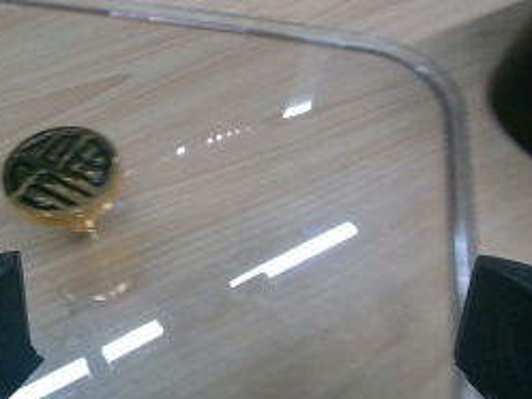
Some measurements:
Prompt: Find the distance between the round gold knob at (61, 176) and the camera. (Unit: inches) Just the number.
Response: 5.0

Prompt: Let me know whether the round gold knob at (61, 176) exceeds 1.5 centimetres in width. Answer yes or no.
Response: yes

